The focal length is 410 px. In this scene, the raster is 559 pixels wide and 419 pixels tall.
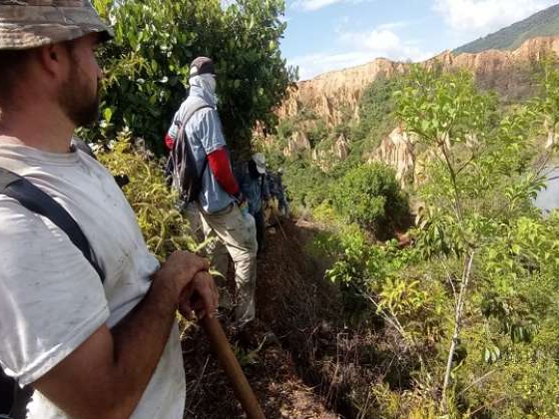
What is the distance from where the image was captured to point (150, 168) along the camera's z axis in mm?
3405

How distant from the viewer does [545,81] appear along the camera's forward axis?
2.46 m

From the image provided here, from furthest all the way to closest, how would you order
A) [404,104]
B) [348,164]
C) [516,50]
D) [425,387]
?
[516,50] > [348,164] > [425,387] > [404,104]

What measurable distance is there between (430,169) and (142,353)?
3.02 m

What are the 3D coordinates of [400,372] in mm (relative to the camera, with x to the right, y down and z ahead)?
(1312, 1761, 4397)

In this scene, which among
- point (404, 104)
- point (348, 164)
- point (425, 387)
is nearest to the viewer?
point (404, 104)

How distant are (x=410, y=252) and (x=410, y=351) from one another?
171cm

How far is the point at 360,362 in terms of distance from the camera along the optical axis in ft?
14.2

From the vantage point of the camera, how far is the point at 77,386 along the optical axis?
2.30ft

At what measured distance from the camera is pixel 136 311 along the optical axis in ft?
2.97

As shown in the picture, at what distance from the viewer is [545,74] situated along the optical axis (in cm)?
253

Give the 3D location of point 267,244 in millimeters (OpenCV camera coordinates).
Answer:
(-161, 476, 5581)

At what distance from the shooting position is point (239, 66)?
184 inches

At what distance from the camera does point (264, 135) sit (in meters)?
5.72

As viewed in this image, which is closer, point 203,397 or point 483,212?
point 203,397

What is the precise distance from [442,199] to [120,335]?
313cm

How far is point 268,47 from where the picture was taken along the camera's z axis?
4.90 metres

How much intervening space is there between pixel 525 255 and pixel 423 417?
1.95 metres

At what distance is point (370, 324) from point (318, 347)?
3.82 ft

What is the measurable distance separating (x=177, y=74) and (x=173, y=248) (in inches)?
87.2

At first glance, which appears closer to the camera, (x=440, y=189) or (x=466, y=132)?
(x=466, y=132)

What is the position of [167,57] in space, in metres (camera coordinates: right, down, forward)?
(-1.09, -1.49, 4.12)
